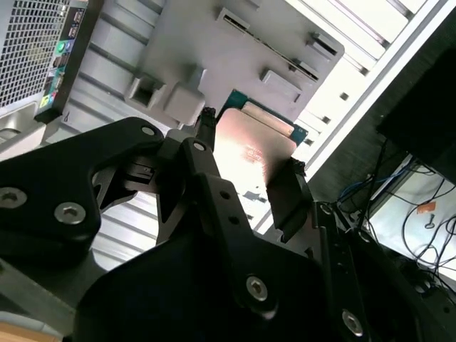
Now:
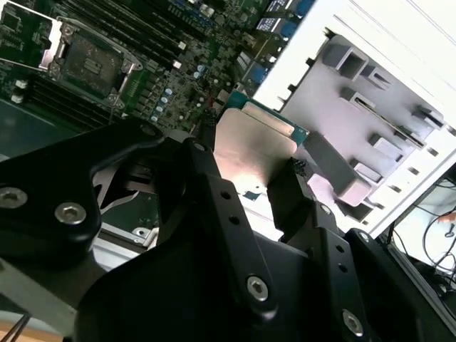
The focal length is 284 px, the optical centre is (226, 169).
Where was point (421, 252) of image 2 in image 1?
[401, 245]
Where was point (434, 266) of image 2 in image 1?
[416, 259]
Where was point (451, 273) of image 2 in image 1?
[434, 267]
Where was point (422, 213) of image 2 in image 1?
[400, 202]
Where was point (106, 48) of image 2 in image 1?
out of view
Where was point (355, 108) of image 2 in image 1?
[235, 35]
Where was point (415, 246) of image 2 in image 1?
[394, 239]
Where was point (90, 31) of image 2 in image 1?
out of view
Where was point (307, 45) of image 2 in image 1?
out of view
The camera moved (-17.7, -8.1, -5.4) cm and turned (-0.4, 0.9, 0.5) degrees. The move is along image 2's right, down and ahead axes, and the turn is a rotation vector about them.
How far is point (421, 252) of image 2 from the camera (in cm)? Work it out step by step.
Match in image 1: (401, 245)
Lens distortion: small
Without the rotation = (401, 245) rotated by (0.4, -0.9, -0.5) degrees = (395, 241)
Shift in x = 395 - 421 = -26 px
Pixels from centre = 395 - 226 = 169 px
Depth = (focal length * move right - pixels from centre * move ahead) / shift = (284 * (-17.7) - 169 * (-5.4)) / (-26) = (-5026.8 - (-912.6)) / (-26) = -4114.2 / (-26) = 158.2 cm
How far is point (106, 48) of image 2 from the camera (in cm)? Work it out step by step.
Match in image 1: out of view, so can't triangulate
Estimated depth ≈ 32.8 cm
